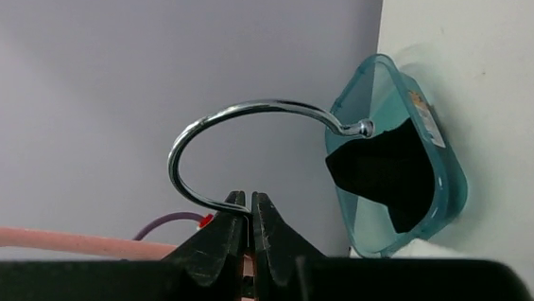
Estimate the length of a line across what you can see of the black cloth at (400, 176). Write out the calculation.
True span ≈ 11.8 cm
Edges: (358, 195), (430, 164)
Apparent span = √((430 − 358)² + (195 − 164)²) = 78 px
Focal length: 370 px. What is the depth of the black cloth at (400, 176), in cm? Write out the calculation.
Distance = focal length × true span / apparent span = 370 × 11.8 / 78 = 56.0 cm
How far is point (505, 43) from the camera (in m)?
0.54
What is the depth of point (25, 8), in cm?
68.4
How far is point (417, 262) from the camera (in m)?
0.03
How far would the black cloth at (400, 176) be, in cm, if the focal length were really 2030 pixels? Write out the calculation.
Distance = focal length × true span / apparent span = 2030 × 11.8 / 78 = 307.1 cm
